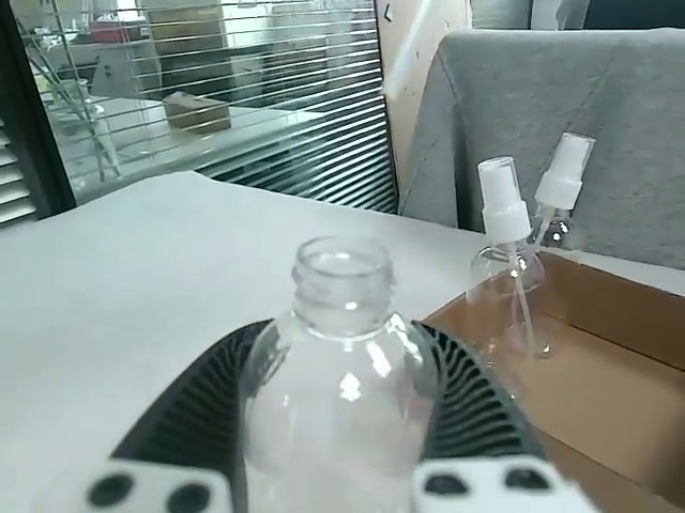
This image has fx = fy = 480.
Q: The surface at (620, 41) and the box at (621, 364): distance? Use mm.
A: About 248 millimetres
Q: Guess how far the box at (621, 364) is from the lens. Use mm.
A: About 324 millimetres
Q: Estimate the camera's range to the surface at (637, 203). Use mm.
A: About 398 millimetres
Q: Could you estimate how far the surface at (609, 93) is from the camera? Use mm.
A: About 379 millimetres
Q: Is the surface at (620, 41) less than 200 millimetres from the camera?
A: No
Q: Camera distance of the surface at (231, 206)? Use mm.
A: About 620 millimetres
